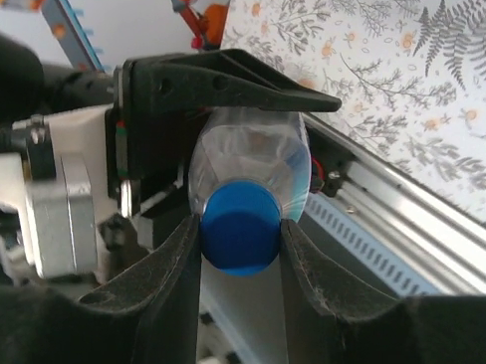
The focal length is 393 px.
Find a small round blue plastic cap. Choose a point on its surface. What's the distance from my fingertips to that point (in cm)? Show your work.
Where the fingertips would meet: at (242, 225), depth ≈ 14.9 cm
Small round blue plastic cap: at (240, 220), depth ≈ 13.5 cm
Ahead = object depth − fingertip depth = 13.5 − 14.9 = -1.4 cm
Right of the fingertips ≈ 0.0 cm
Down from the fingertips ≈ -0.3 cm
Straight-line distance = √(ahead² + right² + down²) = √((-1.4)² + 0.0² + (-0.3)²) = 1.4 cm
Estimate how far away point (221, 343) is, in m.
0.838
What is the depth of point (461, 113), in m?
0.391
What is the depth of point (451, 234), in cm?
41.2
